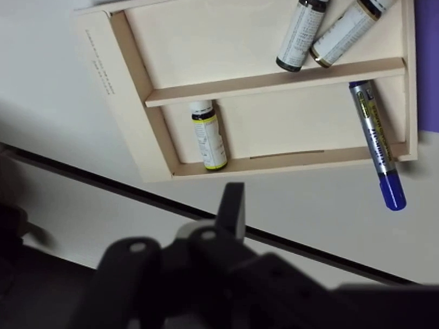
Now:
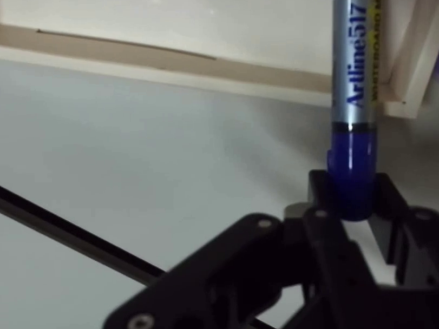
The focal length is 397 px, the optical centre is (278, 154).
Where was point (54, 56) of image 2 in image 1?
[263, 169]
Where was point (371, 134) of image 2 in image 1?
[394, 174]
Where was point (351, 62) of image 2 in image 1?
[379, 149]
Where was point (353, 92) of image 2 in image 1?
[381, 160]
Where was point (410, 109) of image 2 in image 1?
[413, 156]
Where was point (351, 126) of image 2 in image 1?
[385, 173]
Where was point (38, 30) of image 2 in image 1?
[250, 157]
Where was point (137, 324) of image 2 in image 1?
on the gripper
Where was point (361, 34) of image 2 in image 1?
[380, 139]
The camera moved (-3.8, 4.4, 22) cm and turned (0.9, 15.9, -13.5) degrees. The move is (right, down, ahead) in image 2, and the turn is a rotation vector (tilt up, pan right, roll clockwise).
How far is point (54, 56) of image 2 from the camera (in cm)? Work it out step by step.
Same point in image 1: (263, 169)
Lens distortion: small
Without the rotation = (263, 169) rotated by (-0.9, -15.9, 13.5) degrees = (145, 159)
Shift in y = 159 - 56 = 103 px
Pixels from centre = 159 - 154 = 5 px
Depth = (focal length * move down - pixels from centre * move ahead) / shift = (397 * 4.4 - 5 * 22) / 103 = (1746.8 - 110) / 103 = 1636.8 / 103 = 15.9 cm
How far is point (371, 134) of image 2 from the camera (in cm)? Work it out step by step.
Same point in image 1: (394, 174)
Lens distortion: small
Without the rotation = (394, 174) rotated by (-0.9, -15.9, 13.5) degrees = (274, 192)
Shift in x = 274 - 371 = -97 px
Pixels from centre = 274 - 278 = -4 px
Depth = (focal length * move right - pixels from centre * move ahead) / shift = (397 * (-3.8) - (-4) * 22) / (-97) = (-1508.6 - (-88)) / (-97) = -1420.6 / (-97) = 14.6 cm
